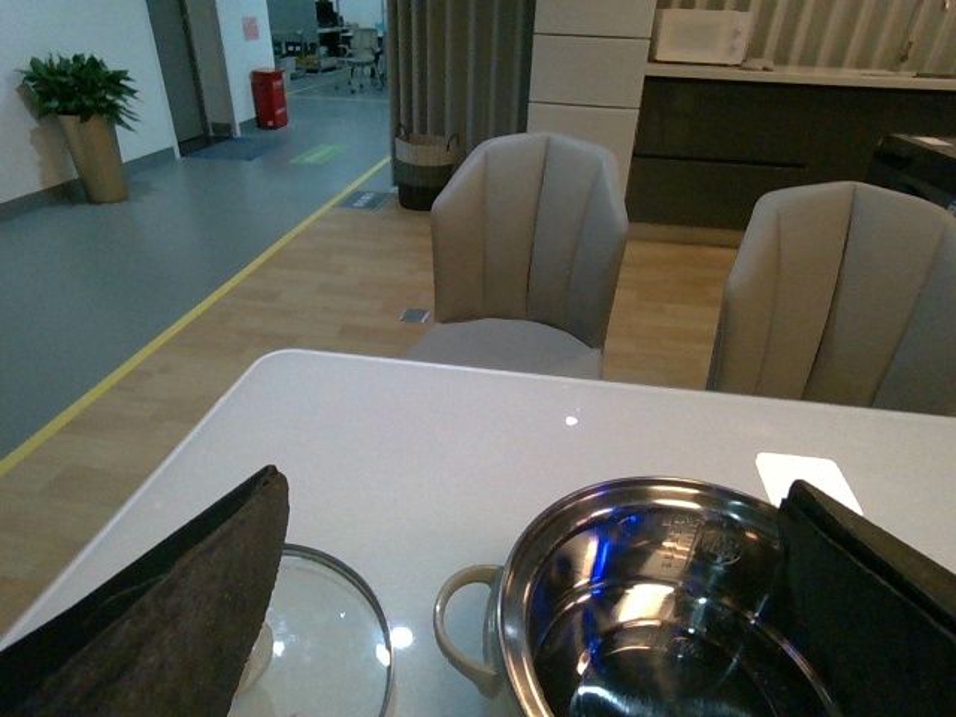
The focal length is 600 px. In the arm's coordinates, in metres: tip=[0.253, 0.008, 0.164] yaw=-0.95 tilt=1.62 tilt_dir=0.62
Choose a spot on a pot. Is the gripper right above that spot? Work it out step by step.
Pot: pixel (632, 605)
Spot straight below the gripper: below the image
Error right in the image ≈ 0.112 m
Error up in the image ≈ 0.219 m
Image right, in the arm's axes = (cos(yaw), sin(yaw)) = (cos(-0.95), sin(-0.95)) = (0.582, -0.813)
Image up, in the arm's axes = (-sin(yaw), cos(yaw)) = (0.813, 0.582)
Move = error right * image right + error up * image up = 0.112 * (0.582, -0.813) + 0.219 * (0.813, 0.582) = (0.243, 0.036) m
New position = tip + move = (0.253, 0.008) + (0.243, 0.036) = (0.496, 0.044) m
Distance to move = sqrt(0.243^2 + 0.036^2) = 0.246 m
Lined up (within 0.02 m)? 0.246 >= 0.02, so no
